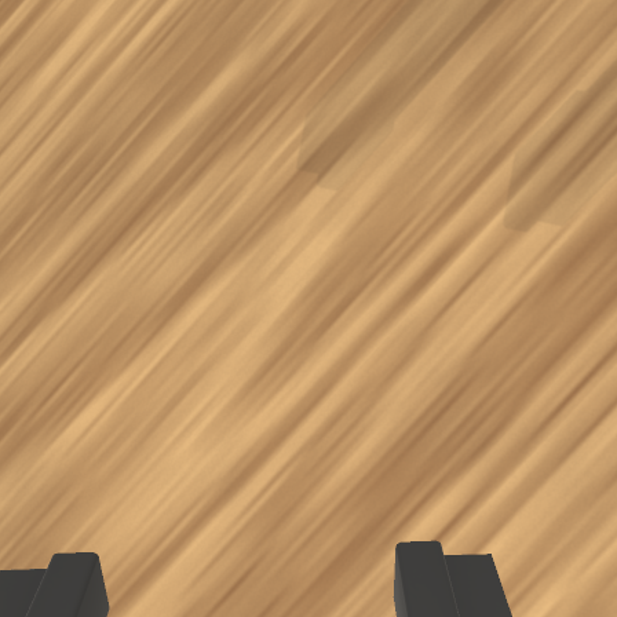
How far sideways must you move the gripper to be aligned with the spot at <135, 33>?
0.039 meters left or so.

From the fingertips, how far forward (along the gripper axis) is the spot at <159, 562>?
About 0.054 meters along the axis.

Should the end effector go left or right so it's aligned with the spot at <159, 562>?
Left!

